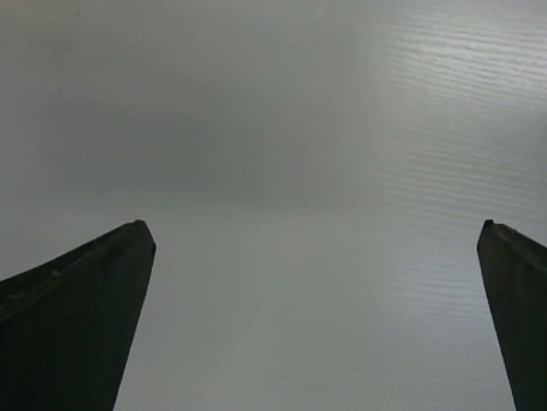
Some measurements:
Depth estimate for the surface at (134, 7), please.

~28.5 cm

the surface at (370, 189) further from lens than the surface at (497, 241)

yes

Estimate how far from the lens the surface at (249, 279) is.

~33.0 cm

distance from camera to the surface at (249, 16)?

~28.1 cm

What distance separates the surface at (536, 13) from the camera?

~26.6 cm

